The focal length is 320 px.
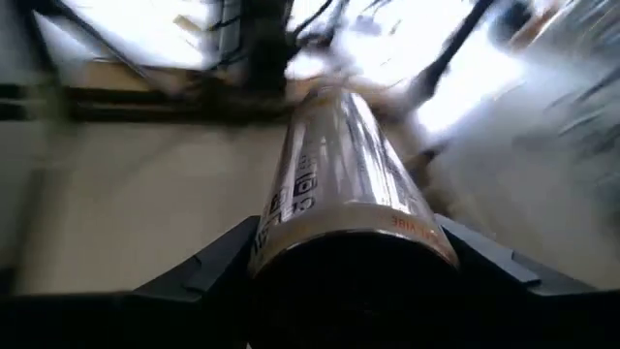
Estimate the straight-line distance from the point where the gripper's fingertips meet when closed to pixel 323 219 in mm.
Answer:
35

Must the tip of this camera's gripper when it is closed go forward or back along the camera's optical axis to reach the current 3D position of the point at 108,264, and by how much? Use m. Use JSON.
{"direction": "forward", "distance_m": 0.332}

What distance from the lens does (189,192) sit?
1.803ft

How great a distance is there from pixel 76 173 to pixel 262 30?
1.256ft

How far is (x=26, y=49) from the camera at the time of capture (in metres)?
0.459

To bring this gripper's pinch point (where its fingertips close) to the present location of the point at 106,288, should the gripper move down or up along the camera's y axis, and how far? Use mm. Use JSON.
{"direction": "down", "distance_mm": 136}

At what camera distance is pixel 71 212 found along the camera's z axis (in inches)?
18.36

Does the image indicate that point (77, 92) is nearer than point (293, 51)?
No

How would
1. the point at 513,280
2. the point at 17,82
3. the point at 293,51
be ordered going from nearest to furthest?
1. the point at 513,280
2. the point at 293,51
3. the point at 17,82

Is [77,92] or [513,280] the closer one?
[513,280]

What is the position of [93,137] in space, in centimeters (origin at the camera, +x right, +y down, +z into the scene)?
(-39.6, -6.7, 55.4)

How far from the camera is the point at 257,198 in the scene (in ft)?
1.923

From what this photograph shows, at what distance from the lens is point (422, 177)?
79.3 centimetres

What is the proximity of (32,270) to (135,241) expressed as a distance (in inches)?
4.72

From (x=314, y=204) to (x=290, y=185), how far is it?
0.052ft

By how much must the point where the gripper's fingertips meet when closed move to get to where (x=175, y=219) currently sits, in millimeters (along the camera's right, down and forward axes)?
(-240, 55, 402)

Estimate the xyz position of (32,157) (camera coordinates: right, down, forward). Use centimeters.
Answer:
(-45.5, -2.7, 49.9)

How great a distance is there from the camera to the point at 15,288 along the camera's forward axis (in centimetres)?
39.2

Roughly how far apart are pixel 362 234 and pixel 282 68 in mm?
379

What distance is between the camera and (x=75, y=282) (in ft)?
1.360

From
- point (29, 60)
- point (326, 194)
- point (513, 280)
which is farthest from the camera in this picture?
point (29, 60)

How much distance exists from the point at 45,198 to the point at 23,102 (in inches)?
7.75

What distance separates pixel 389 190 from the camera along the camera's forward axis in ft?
0.288

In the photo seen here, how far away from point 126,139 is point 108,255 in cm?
22.6

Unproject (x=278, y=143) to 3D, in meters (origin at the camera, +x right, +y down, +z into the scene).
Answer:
(-0.083, -0.067, 0.690)

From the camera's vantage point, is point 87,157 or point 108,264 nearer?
point 108,264

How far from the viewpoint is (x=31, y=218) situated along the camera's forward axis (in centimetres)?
44.5
